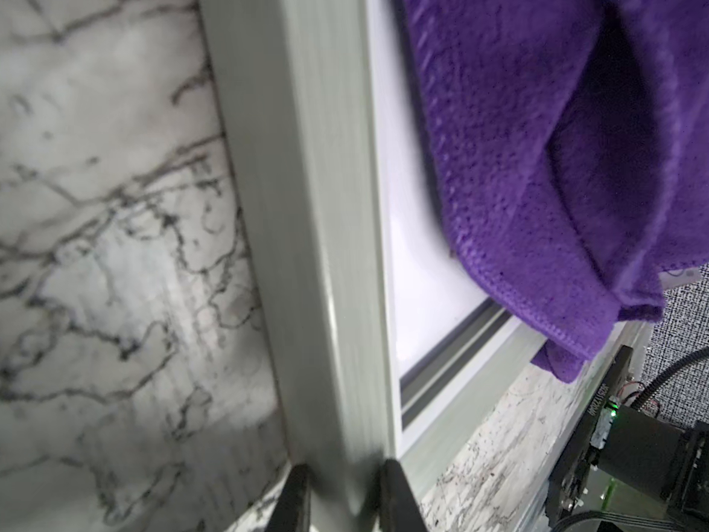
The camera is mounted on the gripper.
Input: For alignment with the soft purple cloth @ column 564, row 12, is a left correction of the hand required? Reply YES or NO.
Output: NO
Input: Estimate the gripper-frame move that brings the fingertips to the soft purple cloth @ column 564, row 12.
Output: right by 4.1 centimeters, up by 9.0 centimeters, forward by 1.7 centimeters
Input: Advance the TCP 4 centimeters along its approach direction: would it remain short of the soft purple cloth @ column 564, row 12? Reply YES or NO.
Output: NO
